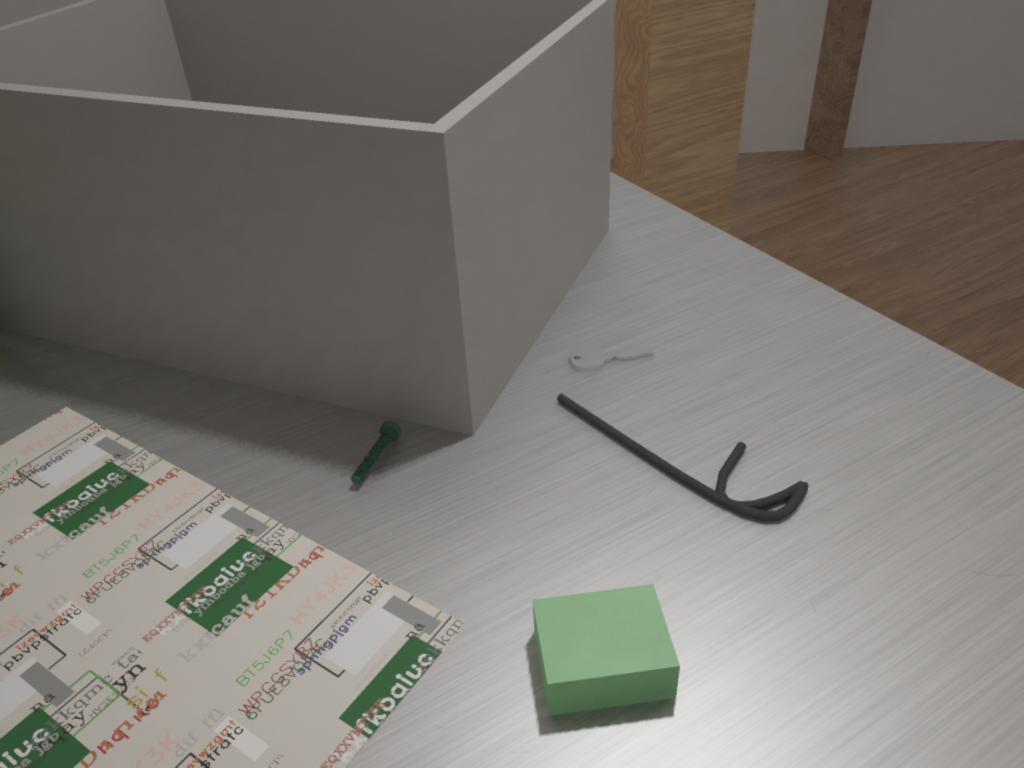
Prompt: Would you say the bolt located at (369, 460) or the spot at pixel (759, 187) is farther from the camera? Answer in JSON.
Response: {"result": "spot at pixel (759, 187)"}

Prompt: Distance from camera: which is greater, the block located at (604, 649) or the spot at pixel (287, 127)? Answer in JSON.
Response: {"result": "spot at pixel (287, 127)"}

Prompt: Could you estimate how far the spot at pixel (204, 669) is from the camera, in centimetres? Answer in JSON.
Response: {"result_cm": 34.6}

Prompt: i need the depth for the spot at pixel (13, 527)
(in centimetres) Answer in JSON.
Response: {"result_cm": 41.8}

